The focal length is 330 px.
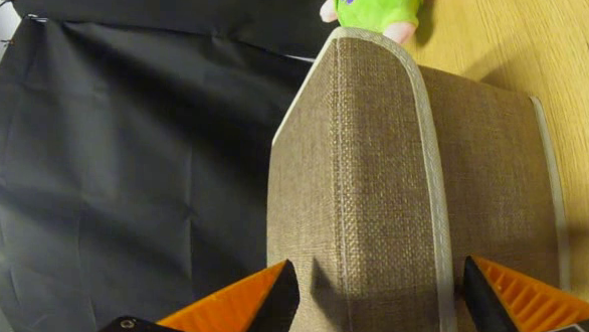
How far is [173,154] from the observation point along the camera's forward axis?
3.392 ft

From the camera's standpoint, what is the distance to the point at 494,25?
26.8 centimetres

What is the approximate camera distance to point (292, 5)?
3.146ft

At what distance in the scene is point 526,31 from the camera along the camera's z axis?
226 millimetres

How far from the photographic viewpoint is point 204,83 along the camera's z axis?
1108 millimetres

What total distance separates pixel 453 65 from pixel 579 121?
7.56 inches

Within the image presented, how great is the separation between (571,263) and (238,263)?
2.958 feet

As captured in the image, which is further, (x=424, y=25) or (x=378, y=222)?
(x=424, y=25)

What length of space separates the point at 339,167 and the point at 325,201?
0.020 metres

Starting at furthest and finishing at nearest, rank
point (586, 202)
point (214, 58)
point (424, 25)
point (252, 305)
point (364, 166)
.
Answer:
point (214, 58)
point (424, 25)
point (586, 202)
point (364, 166)
point (252, 305)

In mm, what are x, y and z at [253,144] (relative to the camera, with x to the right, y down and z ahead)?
(-138, -79, 1095)

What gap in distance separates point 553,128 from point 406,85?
0.157 metres

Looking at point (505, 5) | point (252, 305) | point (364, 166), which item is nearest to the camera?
point (252, 305)

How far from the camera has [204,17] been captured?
105.6 centimetres

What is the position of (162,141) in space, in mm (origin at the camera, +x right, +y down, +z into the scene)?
(-444, -79, 1038)

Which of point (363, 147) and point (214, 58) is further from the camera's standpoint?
point (214, 58)

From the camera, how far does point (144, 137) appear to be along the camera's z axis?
1029 millimetres

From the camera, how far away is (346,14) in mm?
409

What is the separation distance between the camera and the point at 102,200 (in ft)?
3.107

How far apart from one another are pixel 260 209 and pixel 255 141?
0.259 meters

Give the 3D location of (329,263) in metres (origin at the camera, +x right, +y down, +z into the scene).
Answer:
(0.013, 0.048, 0.138)

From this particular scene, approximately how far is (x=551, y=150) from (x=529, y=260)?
10.8cm

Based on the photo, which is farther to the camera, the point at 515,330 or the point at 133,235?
the point at 133,235
